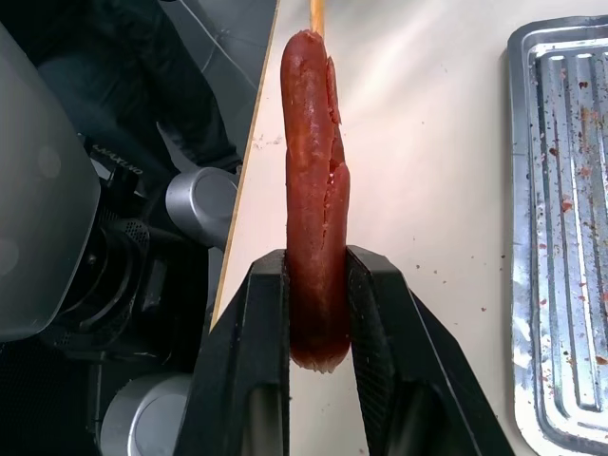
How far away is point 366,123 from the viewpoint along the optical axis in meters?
0.24

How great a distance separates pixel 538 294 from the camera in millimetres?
165

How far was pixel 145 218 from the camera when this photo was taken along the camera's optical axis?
412mm

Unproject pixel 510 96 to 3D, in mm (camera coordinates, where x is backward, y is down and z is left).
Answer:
(-208, -73, -119)

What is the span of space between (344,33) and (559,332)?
0.25m

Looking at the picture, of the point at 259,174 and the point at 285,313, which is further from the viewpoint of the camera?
the point at 259,174

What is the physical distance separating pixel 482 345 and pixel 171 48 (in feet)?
2.89

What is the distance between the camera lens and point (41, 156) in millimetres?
224

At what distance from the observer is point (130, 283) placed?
1.098 ft

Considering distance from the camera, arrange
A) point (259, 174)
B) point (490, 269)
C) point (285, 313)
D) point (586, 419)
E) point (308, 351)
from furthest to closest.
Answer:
point (259, 174), point (490, 269), point (586, 419), point (308, 351), point (285, 313)

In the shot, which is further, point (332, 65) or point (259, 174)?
point (259, 174)

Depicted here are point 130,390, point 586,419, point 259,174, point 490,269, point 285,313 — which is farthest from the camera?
point 130,390

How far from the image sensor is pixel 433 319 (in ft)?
0.22

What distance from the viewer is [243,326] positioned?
6.4 cm

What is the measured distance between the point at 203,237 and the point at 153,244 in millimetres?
75

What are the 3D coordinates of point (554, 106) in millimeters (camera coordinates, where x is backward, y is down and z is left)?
(-199, -65, -138)

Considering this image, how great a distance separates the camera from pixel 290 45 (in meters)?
0.10

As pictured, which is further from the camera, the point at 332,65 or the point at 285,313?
the point at 332,65

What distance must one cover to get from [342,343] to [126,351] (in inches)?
12.30

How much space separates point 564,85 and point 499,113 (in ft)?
0.11

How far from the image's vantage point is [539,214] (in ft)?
0.59

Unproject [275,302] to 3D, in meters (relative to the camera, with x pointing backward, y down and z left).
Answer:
(-0.068, 0.014, 0.004)

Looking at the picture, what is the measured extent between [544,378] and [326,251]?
12.9 centimetres
